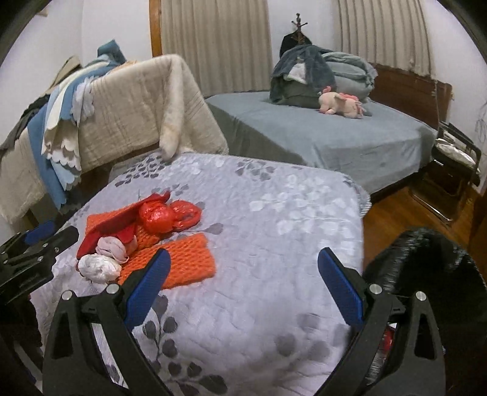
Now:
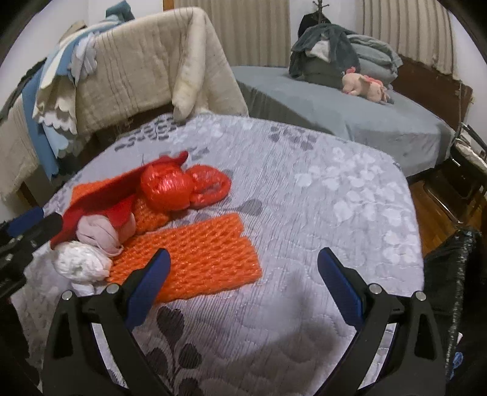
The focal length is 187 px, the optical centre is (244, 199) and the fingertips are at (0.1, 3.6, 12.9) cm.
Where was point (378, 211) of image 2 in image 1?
[316, 225]
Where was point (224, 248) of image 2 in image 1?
[193, 255]
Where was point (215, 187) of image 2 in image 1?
[190, 216]
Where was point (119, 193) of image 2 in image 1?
[124, 222]
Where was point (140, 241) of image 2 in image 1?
[140, 253]
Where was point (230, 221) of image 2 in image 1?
[198, 238]
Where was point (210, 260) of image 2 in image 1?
[183, 262]
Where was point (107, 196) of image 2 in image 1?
[116, 223]
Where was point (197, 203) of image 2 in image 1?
[178, 227]
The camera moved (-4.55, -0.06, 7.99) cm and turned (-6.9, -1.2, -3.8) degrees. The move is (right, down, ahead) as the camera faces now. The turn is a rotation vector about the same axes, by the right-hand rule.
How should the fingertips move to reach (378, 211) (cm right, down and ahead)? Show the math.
Match in image 1: (316, 225)
Lens distortion: too large to triangulate
Depth ≈ 17.2 cm
Right of the camera ≈ 15.2 cm
Down from the camera ≈ 1.4 cm
Offset = (right, down, depth) - fingertips = (15.2, 1.4, 17.2) - (0.1, 3.6, 12.9) = (15.1, -2.2, 4.3) cm
Would closing now pinch that exact spot? no
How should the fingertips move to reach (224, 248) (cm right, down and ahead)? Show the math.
Match in image 1: (193, 255)
Lens distortion: too large to triangulate
Depth ≈ 13.8 cm
Right of the camera = (x - centre x) · depth / focal length = (224 - 244) · 13.8 / 187 = -1.5 cm
Down from the camera = (y - centre y) · depth / focal length = (248 - 199) · 13.8 / 187 = 3.6 cm
Offset = (right, down, depth) - fingertips = (-1.5, 3.6, 13.8) - (0.1, 3.6, 12.9) = (-1.6, 0.0, 0.9) cm
Would closing now pinch that exact spot? maybe
